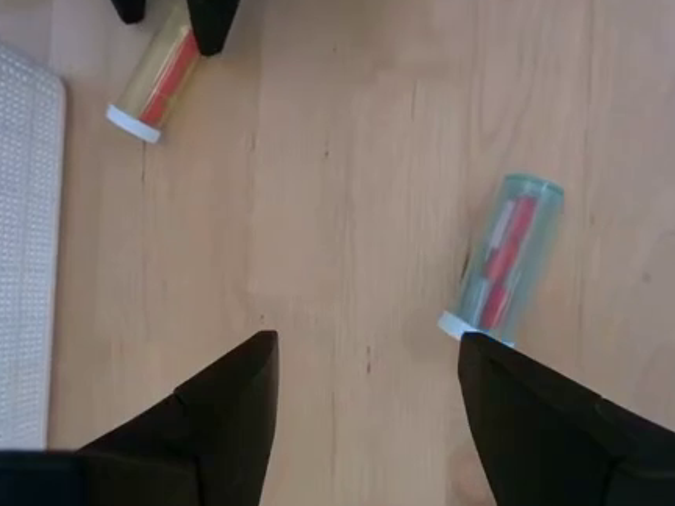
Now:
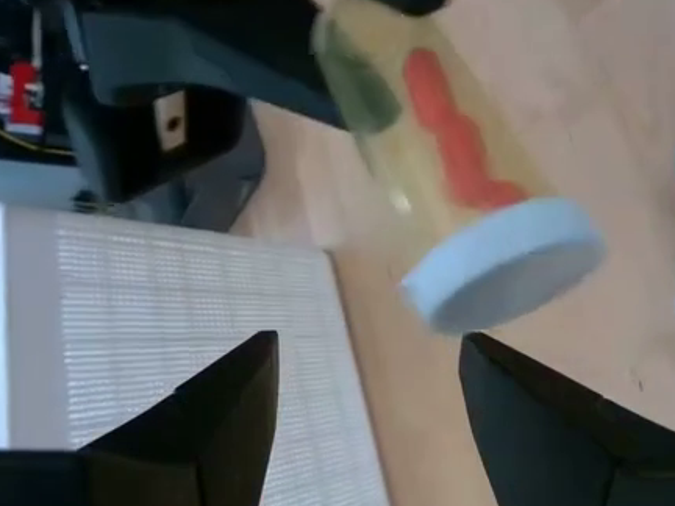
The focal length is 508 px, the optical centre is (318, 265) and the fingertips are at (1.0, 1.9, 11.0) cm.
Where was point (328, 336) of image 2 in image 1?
[34, 195]
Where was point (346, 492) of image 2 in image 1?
out of view
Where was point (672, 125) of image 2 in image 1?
[506, 145]
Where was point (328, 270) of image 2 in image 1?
[62, 110]
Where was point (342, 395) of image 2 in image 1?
[29, 274]
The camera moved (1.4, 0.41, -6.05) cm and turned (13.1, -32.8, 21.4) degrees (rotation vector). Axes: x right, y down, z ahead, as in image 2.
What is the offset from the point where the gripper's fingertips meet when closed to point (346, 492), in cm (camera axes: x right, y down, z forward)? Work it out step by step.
Same point in image 1: out of view, so can't triangulate
Depth ≈ 29.8 cm
Right of the camera = (x − centre x) × depth / focal length = (346 − 318) × 29.8 / 508 = 1.6 cm
Down from the camera = (y − centre y) × depth / focal length = (492 − 265) × 29.8 / 508 = 13.3 cm
From the fingertips = (right, down, depth) − fingertips = (1.6, 13.3, 29.8) − (1.0, 1.9, 11.0) = (0.6, 11.4, 18.8) cm
Between the fingers? no
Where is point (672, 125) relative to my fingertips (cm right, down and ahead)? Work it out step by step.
Same point in image 1: (506, 145)
Lens distortion: small
With the camera's turn undone = (506, 145) rotated by (-13.1, 32.8, -21.4) degrees = (878, 82)
Disparity in x = 878 − 672 = 206 px
Pixels from centre = 878 − 318 = 560 px
Depth = (focal length × move right − pixels from centre × move ahead) / disparity = (508 × 1.4 − 560 × (-6.05)) / 206 = (711.2 − (-3388)) / 206 = 4099.2 / 206 = 19.9 cm
Right of the camera ≈ 14.1 cm
Down from the camera ≈ -5.6 cm
From the fingertips = (right, down, depth) − fingertips = (14.1, -5.6, 19.9) − (1.0, 1.9, 11.0) = (13.1, -7.5, 8.9) cm
Between the fingers? no
